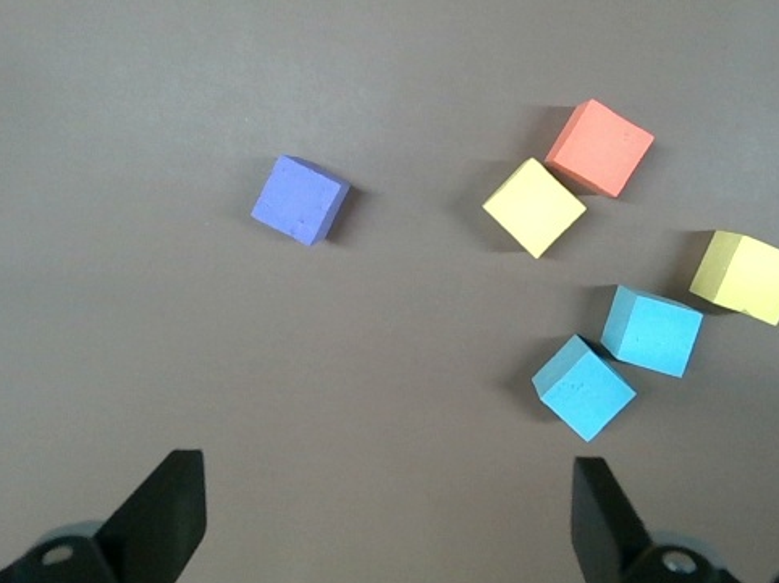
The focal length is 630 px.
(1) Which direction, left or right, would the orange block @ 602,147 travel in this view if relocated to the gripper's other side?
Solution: left
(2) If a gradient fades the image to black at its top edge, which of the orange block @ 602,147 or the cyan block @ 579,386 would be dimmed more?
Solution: the orange block
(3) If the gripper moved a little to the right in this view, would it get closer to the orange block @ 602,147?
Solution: yes
